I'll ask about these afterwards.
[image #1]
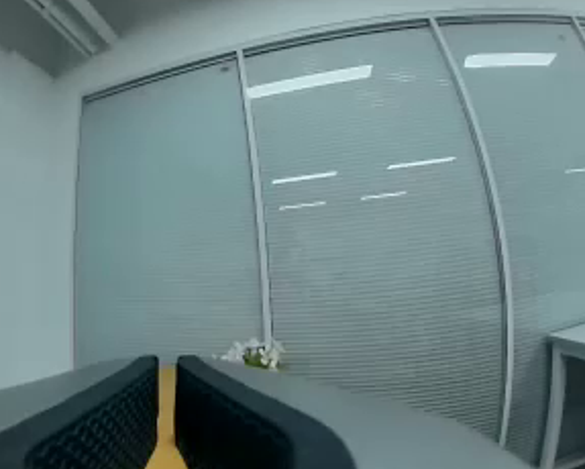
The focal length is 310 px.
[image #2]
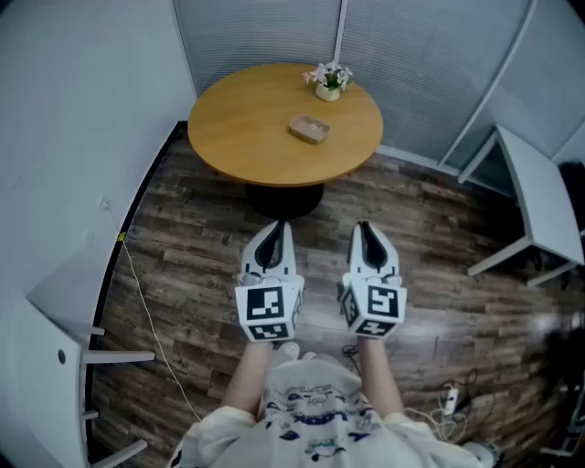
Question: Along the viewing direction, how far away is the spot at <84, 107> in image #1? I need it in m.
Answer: 1.49

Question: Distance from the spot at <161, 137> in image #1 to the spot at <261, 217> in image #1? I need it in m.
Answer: 0.69

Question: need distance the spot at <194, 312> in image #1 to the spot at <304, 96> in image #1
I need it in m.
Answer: 1.18

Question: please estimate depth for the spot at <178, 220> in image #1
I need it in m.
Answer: 1.42

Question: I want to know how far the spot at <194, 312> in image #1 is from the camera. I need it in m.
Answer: 1.38

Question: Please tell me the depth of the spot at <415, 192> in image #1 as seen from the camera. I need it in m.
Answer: 1.44

